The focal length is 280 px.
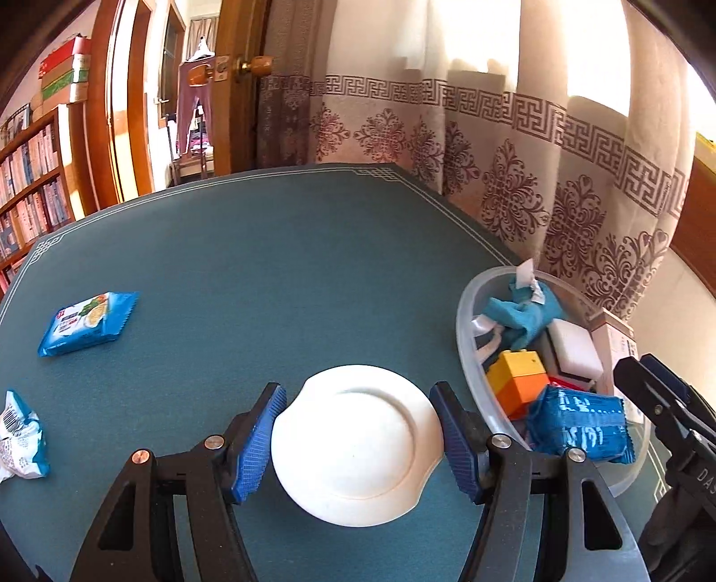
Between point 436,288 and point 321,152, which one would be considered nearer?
point 436,288

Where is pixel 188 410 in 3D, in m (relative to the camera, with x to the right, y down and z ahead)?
(-0.105, 0.059, 0.138)

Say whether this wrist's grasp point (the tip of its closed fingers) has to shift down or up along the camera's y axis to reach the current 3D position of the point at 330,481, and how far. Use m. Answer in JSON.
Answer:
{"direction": "down", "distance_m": 0.026}

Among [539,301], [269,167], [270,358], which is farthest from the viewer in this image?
[269,167]

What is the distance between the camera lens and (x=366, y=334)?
7.84 inches

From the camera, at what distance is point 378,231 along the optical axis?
0.308m

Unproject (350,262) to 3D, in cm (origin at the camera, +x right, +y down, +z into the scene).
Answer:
(-0.9, -5.0, 25.8)

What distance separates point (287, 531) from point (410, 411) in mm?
90

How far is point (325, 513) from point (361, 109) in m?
0.655

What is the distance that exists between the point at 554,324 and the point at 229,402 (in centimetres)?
24.5

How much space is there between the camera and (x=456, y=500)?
0.120 meters

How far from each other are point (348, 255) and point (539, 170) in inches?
9.56

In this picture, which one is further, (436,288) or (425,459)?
(436,288)

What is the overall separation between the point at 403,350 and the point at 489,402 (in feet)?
0.244

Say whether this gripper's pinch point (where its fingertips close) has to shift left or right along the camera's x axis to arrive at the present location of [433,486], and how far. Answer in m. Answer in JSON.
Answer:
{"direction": "right", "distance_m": 0.041}

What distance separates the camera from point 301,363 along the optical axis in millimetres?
175

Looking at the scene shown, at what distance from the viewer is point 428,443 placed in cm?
9.5

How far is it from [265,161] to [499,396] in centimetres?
85.2

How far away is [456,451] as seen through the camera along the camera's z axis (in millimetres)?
81

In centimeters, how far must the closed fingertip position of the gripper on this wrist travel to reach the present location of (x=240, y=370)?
8.4

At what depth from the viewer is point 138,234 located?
0.253 meters

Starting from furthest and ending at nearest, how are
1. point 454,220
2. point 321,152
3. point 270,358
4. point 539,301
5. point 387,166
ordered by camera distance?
point 321,152 → point 387,166 → point 454,220 → point 539,301 → point 270,358

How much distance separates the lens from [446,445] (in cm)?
9.0

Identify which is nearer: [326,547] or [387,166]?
[326,547]

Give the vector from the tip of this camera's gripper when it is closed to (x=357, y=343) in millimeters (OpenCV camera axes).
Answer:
(-2, -15, 62)

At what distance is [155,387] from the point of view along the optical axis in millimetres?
141

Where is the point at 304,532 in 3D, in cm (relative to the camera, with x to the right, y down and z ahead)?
(-2.8, 10.8, 10.4)
